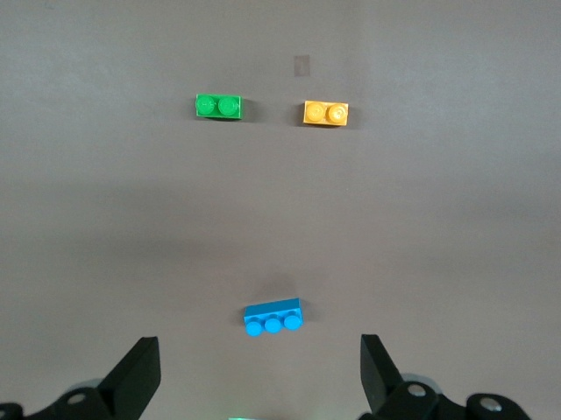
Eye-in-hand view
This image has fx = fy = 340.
Between the point at (308, 355) and the point at (405, 403), the one closer to the camera is the point at (405, 403).
The table at (259, 373) is at a depth of 62.4 cm.
In this image, the depth of the point at (72, 224) is roughly 55.7 cm.
The depth at the point at (533, 158) is 53.8 cm.
The point at (128, 155) has a depth from the camera of 53.3 cm.
The estimated depth of the point at (138, 109) from the camera is 51.8 cm.
The image puts the point at (317, 102) at a depth of 48.2 cm.
